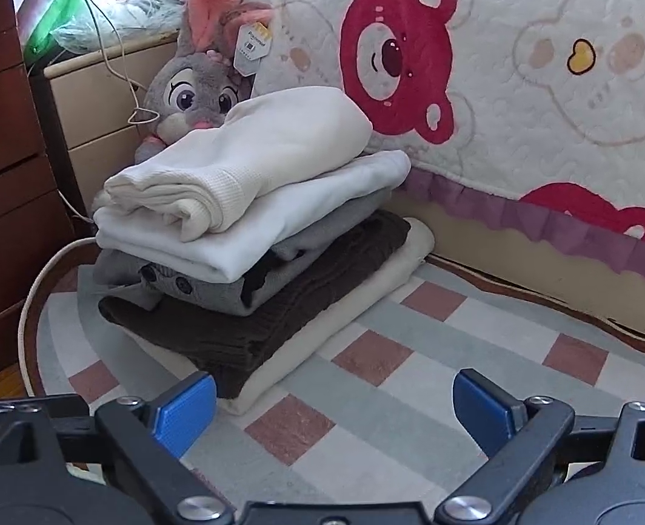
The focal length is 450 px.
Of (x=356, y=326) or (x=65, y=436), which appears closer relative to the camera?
(x=65, y=436)

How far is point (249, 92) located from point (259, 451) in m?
0.601

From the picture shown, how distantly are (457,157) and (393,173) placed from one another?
0.103 m

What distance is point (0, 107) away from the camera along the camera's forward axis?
460 mm

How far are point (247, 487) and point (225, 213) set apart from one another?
0.257 m

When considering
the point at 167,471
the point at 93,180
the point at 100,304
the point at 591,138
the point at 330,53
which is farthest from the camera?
the point at 93,180

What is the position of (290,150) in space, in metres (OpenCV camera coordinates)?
(-0.031, -0.107, 0.419)

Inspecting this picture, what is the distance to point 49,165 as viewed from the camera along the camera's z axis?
54.4cm

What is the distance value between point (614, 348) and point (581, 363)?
0.059 metres

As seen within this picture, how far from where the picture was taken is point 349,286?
0.528 meters

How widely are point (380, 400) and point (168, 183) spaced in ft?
1.014

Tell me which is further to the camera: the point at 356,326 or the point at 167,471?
the point at 356,326

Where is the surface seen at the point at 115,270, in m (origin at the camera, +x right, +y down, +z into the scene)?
(-0.249, 0.009, 0.499)

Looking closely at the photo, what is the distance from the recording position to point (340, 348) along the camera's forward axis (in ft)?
1.777

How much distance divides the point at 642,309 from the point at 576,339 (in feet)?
0.329

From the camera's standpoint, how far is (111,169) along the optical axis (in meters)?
0.840

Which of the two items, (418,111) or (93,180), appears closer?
(418,111)

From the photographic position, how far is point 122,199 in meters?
0.442

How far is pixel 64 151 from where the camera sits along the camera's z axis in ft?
2.509

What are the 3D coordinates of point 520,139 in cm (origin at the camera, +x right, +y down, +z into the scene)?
(24.1, -15.3, 49.7)

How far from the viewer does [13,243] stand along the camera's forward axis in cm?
53.7

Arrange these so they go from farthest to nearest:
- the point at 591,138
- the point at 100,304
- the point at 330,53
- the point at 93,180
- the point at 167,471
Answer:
1. the point at 93,180
2. the point at 330,53
3. the point at 100,304
4. the point at 591,138
5. the point at 167,471

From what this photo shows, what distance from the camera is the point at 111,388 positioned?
0.510 meters
